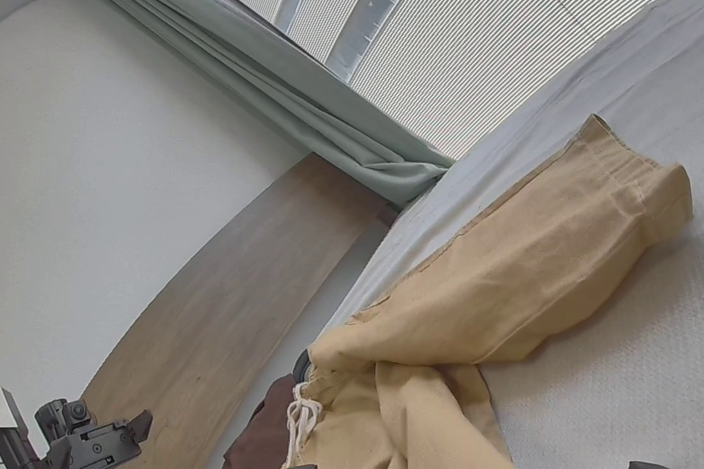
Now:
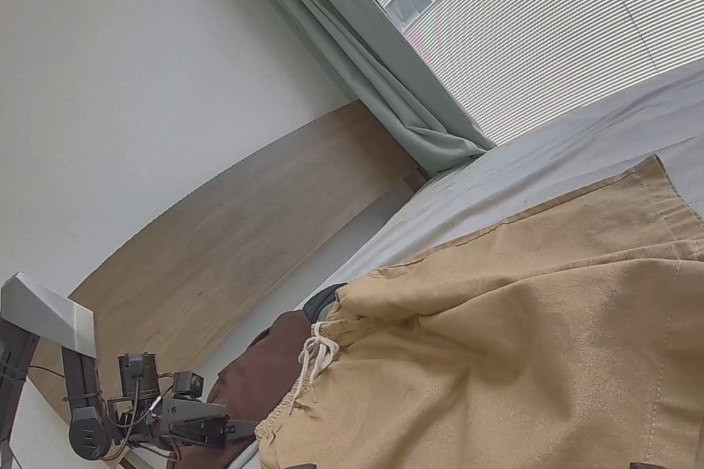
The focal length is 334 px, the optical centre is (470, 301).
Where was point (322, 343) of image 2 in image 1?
[304, 406]
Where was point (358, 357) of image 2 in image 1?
[339, 414]
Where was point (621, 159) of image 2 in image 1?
[565, 133]
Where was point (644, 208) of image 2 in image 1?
[592, 173]
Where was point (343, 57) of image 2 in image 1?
[287, 115]
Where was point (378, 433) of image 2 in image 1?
out of view
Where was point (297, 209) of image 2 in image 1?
[276, 273]
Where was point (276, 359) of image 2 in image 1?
[271, 431]
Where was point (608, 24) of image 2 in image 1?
[532, 11]
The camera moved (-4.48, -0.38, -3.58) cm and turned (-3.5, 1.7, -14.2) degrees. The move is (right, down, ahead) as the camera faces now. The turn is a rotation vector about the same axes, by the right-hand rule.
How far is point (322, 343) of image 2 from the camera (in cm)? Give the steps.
In image 1: (304, 406)
Lens distortion: too large to triangulate
Depth: about 40.5 cm
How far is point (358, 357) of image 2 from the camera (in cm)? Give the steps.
In image 1: (339, 414)
Lens distortion: too large to triangulate
Depth: about 37.5 cm
